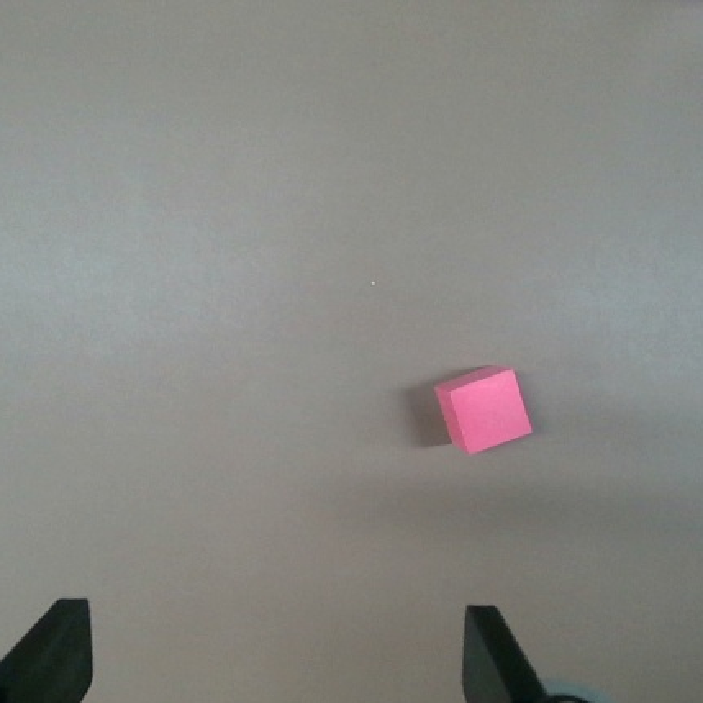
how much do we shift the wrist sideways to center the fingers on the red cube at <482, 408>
15.2 centimeters right.
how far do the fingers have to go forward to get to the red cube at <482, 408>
38.8 centimeters.
